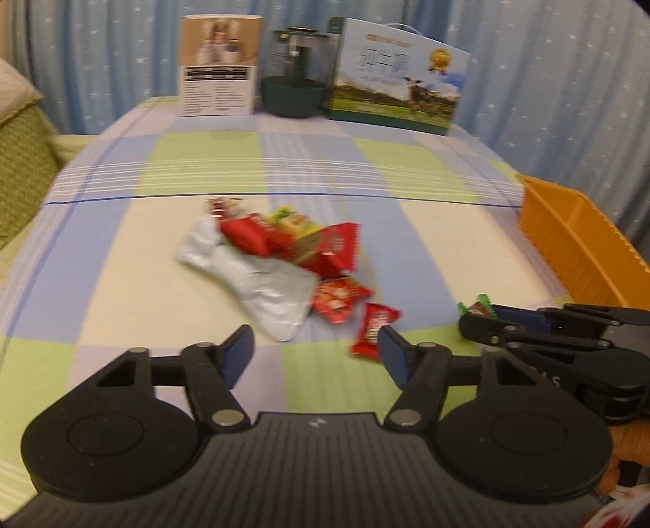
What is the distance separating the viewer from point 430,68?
0.482 m

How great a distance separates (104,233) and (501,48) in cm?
95.5

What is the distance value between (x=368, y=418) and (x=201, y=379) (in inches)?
1.79

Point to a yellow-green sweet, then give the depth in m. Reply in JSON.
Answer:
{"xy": [291, 219], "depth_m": 0.269}

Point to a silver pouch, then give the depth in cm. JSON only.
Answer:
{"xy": [268, 288], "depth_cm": 20.0}

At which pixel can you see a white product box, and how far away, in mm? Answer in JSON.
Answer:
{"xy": [219, 67], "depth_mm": 419}

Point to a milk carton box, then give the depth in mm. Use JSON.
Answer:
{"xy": [396, 96], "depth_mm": 516}

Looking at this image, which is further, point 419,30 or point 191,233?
point 419,30

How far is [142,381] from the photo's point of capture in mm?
70

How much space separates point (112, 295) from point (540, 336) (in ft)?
0.939

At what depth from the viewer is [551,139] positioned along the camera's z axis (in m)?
0.726

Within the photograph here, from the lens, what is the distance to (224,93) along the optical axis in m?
0.454

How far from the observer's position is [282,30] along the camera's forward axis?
40.7cm

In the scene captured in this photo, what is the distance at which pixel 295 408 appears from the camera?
162 mm

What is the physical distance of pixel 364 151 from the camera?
0.437m

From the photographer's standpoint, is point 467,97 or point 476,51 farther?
point 467,97

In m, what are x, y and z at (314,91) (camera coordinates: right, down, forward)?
(-0.005, -0.291, 0.478)

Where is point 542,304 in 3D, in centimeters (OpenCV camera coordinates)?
(23.9, 5.1, 25.5)

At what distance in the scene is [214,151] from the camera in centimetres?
36.8

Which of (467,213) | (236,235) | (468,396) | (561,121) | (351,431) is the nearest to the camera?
(351,431)

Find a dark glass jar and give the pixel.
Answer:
[295,75]

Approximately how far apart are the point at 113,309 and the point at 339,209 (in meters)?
0.232
